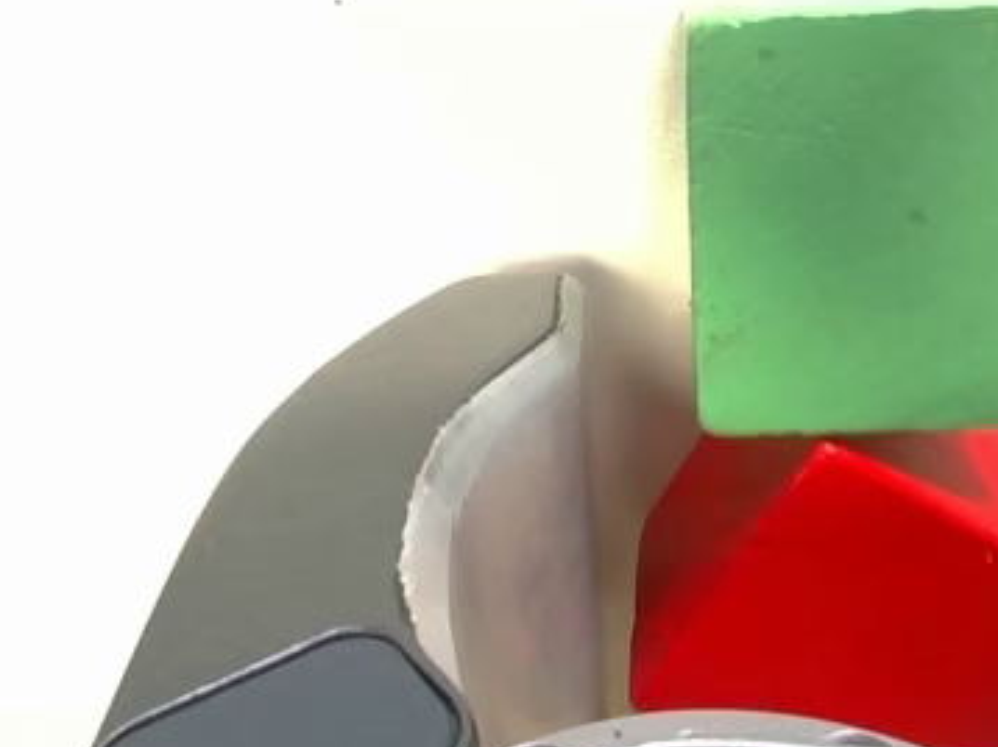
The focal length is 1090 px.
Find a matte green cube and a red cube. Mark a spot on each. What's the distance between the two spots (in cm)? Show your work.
Matte green cube: pixel (918, 176), depth: about 9.6 cm
Red cube: pixel (904, 586), depth: about 11.2 cm
Difference in the image plane: about 3.9 cm
Depth difference = 11.2 - 9.6 = 1.6 cm
Total distance = sqrt(difference in the image plane^2 + depth difference^2) = sqrt(3.9^2 + 1.6^2) = 4.2 cm
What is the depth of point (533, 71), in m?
0.137
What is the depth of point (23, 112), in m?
0.145
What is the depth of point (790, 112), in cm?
9.5
